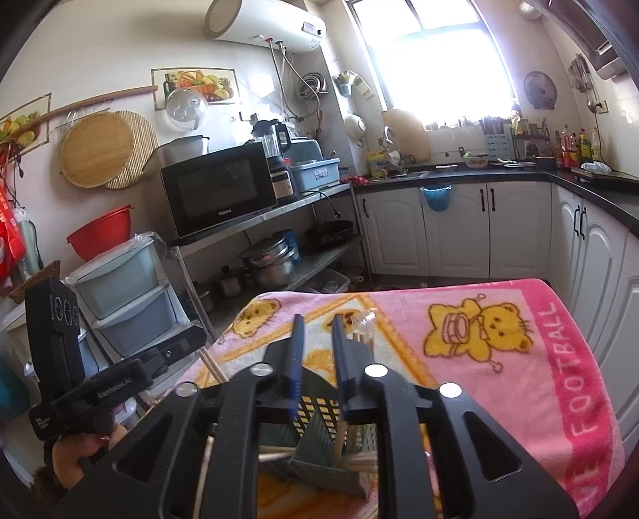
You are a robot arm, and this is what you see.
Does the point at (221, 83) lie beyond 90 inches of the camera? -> nope
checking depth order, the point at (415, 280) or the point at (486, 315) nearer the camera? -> the point at (486, 315)
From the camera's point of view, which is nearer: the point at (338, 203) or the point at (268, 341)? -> the point at (268, 341)
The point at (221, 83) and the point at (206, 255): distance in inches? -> ~41.8 inches
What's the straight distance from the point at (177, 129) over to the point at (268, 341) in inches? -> ~44.9 inches
